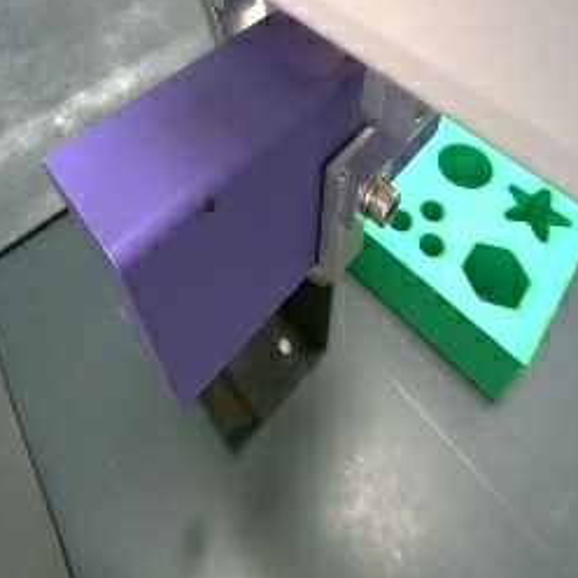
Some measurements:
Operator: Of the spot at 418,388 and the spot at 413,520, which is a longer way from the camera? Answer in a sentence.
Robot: That would be the spot at 418,388.
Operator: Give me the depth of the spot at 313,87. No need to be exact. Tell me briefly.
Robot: Depth: 4 in.
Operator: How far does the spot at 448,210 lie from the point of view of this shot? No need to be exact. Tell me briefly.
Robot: 13 in, roughly.
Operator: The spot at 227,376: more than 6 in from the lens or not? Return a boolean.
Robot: true
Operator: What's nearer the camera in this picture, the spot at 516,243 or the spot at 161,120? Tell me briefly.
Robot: The spot at 161,120, it seems.
